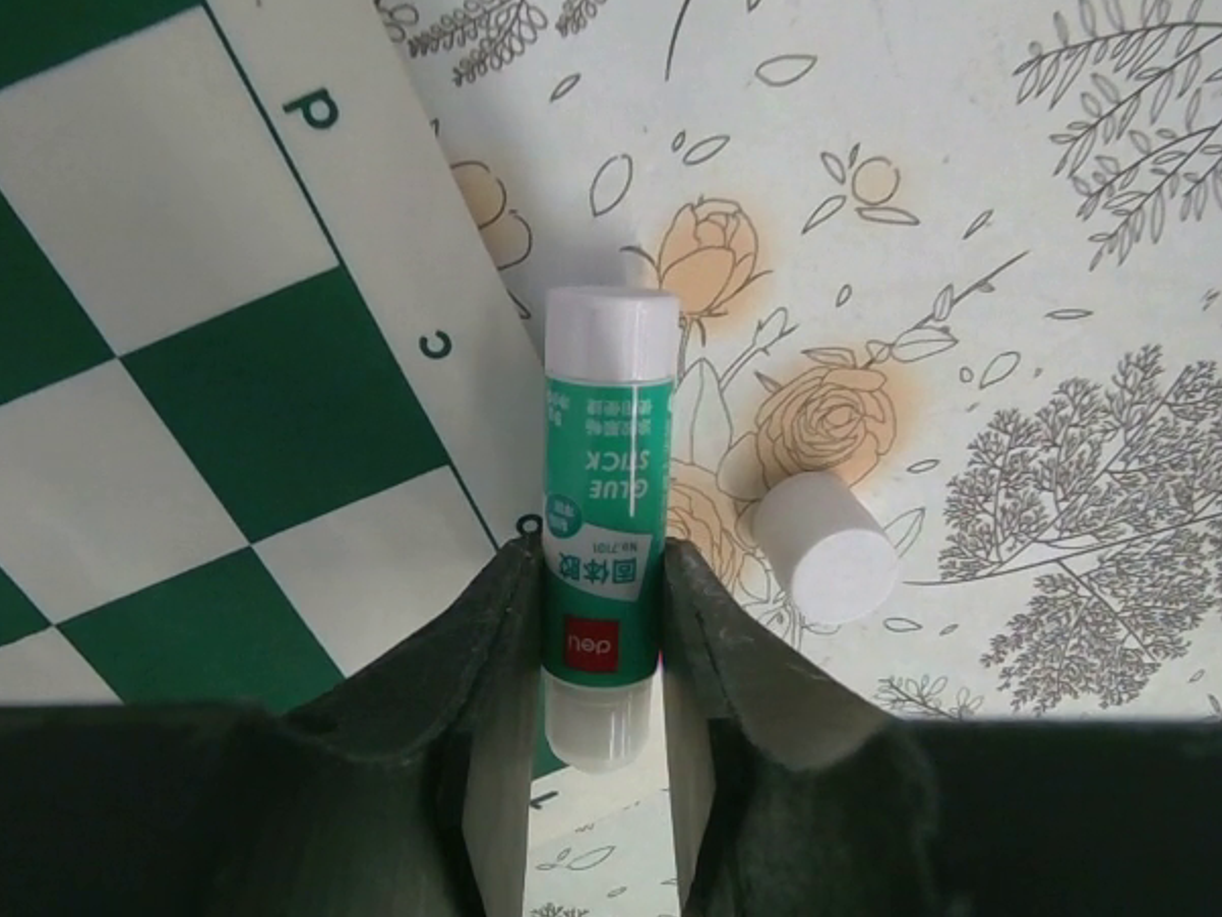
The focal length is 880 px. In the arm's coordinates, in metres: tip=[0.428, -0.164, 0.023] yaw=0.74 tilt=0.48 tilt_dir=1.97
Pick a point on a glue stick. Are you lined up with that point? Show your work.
Glue stick: at (613, 328)
Going straight down, the gripper lands at: (601, 554)
Offset right in the picture ≈ 0.000 m
Offset up in the picture ≈ 0.043 m
Picture right, in the arm's axes = (cos(yaw), sin(yaw)) = (cos(0.74), sin(0.74)) = (0.738, 0.674)
Picture up, in the arm's axes = (-sin(yaw), cos(yaw)) = (-0.674, 0.738)
Move = offset right × picture right + offset up × picture up = 0.000 × (0.738, 0.674) + 0.043 × (-0.674, 0.738) = (-0.029, 0.032) m
New position = tip + move = (0.428, -0.164) + (-0.029, 0.032) = (0.399, -0.132) m
Length of the move = √((-0.029)² + 0.032²) = 0.043 m
Lined up (within 0.02 m)? 0.043 ≥ 0.02, so no
